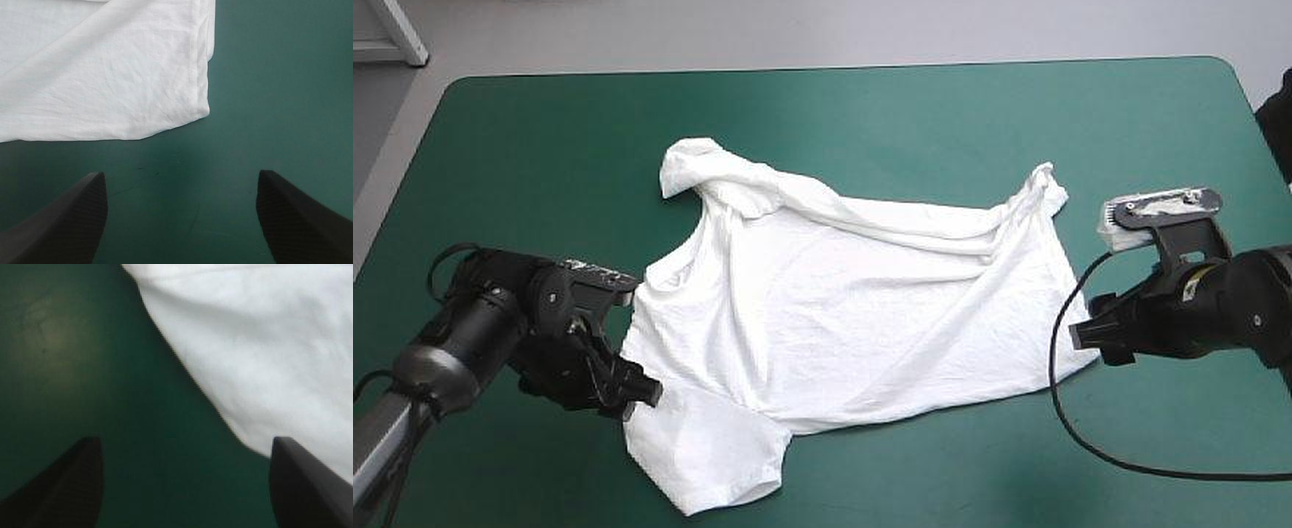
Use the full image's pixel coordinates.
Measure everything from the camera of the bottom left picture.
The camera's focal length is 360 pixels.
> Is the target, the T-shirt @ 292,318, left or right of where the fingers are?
right
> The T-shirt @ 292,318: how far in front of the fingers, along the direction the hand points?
approximately 6.0 cm
